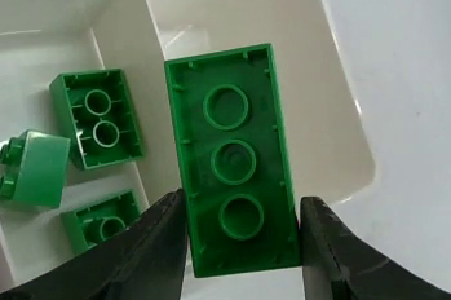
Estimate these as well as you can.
the green brick at column 34, row 157 or the green lego at column 226, row 117 farther away: the green brick
the green lego at column 226, row 117 actual length: 6.2 cm
breadth of the green lego at column 226, row 117: 3.0 cm
